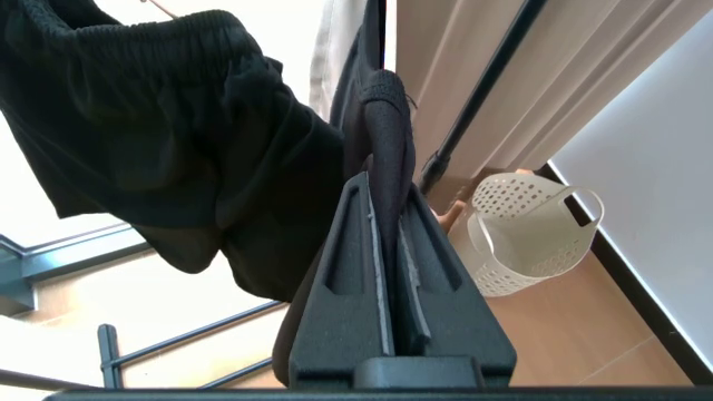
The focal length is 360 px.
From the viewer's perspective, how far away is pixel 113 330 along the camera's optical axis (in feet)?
3.560

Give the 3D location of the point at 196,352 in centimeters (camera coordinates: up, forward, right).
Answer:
(-48.0, 113.3, -49.3)

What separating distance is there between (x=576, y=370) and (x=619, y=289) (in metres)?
0.431

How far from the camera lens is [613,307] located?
1.372 m

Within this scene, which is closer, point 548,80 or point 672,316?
point 548,80

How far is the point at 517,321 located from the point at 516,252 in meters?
0.279

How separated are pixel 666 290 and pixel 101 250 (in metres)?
1.974

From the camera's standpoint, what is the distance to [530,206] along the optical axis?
4.294 ft

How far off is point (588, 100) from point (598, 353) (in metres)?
0.877

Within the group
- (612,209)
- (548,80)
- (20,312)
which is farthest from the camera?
(612,209)

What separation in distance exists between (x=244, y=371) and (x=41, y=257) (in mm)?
727

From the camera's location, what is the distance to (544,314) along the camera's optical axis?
1.320 m

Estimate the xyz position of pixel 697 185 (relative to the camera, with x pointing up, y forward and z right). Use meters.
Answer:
(0.048, 1.150, 1.108)

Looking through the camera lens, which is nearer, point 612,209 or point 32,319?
point 32,319

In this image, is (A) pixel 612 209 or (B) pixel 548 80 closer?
(B) pixel 548 80

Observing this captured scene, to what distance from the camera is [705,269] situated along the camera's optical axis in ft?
3.872

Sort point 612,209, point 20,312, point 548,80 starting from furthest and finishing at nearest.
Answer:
point 612,209 > point 20,312 > point 548,80

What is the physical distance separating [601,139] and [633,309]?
66.8 centimetres

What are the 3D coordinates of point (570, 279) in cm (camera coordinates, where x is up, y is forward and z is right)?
(-31.1, 142.3, 86.5)

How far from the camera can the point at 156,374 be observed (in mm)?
1080

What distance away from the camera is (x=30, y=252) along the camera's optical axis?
1.115m

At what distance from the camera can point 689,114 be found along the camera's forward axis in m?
1.121

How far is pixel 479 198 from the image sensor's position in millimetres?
1299
